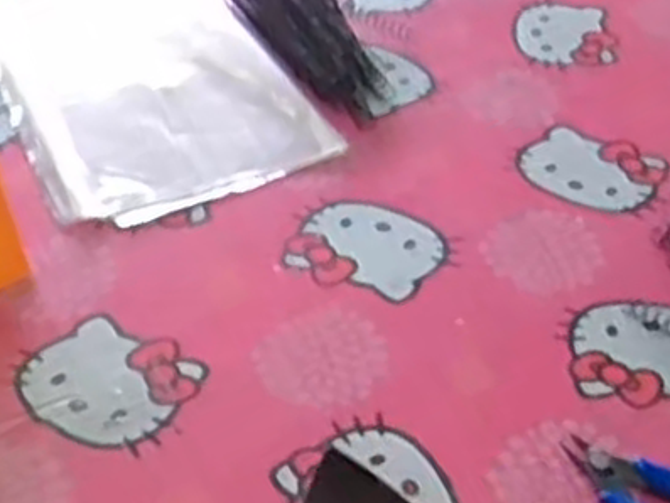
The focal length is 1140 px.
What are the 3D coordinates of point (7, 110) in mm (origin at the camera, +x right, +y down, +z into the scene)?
(-206, -89, 708)

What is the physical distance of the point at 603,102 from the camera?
743 millimetres

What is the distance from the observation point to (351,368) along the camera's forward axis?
1.864ft

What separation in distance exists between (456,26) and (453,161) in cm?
16.0

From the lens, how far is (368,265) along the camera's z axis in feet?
2.042

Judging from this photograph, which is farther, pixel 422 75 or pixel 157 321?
pixel 422 75

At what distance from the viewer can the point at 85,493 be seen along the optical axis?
510 mm

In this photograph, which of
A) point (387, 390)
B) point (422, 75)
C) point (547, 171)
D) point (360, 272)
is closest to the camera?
point (387, 390)

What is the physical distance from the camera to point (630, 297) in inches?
24.10

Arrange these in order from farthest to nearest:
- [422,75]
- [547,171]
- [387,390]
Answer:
[422,75] → [547,171] → [387,390]

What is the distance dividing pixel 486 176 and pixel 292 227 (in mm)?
123

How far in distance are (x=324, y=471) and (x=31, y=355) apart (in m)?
0.169

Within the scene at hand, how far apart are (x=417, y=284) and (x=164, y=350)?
14.0cm

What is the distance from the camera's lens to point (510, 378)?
0.572 meters

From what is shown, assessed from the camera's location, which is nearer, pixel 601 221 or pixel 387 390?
pixel 387 390

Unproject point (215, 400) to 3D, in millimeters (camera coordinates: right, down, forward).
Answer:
(-58, 72, 551)

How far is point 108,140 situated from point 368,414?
256 mm

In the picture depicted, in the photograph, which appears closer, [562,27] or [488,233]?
[488,233]

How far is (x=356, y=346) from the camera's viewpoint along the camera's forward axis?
0.579 metres

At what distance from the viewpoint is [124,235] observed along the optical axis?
2.082 feet

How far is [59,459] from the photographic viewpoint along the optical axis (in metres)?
0.522

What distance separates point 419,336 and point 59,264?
0.197 m

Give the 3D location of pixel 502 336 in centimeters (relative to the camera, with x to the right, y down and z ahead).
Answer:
(8.6, 4.4, 59.4)
